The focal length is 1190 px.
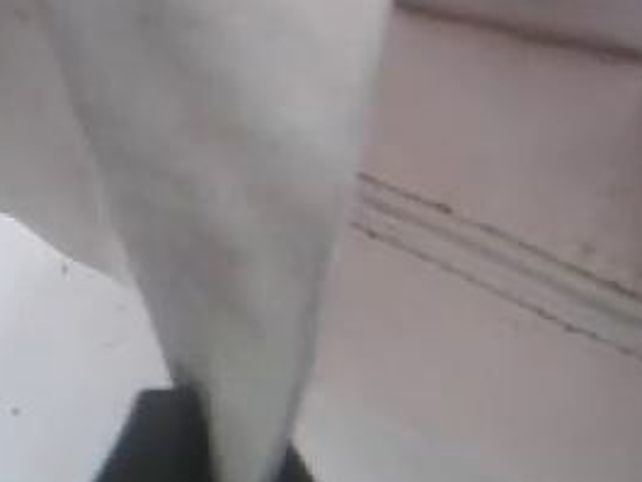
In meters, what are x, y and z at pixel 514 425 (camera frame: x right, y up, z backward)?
(0.035, -0.033, -0.224)

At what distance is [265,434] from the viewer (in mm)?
108

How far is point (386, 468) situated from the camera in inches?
9.54

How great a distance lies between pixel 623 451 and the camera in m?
0.22

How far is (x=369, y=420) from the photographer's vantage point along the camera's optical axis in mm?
238

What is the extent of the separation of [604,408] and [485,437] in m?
0.02

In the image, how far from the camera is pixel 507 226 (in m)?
0.22

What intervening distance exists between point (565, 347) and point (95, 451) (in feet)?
0.39

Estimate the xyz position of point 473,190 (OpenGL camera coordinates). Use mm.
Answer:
(27, 9, -217)

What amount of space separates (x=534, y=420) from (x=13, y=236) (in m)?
0.13

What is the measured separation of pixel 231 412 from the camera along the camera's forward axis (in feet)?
0.37

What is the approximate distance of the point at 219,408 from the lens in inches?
4.47

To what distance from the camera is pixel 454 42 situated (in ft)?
0.73

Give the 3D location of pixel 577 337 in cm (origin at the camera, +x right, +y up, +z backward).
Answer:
(4.4, -1.7, -21.5)

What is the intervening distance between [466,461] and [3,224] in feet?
0.41

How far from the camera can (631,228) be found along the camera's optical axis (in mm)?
210
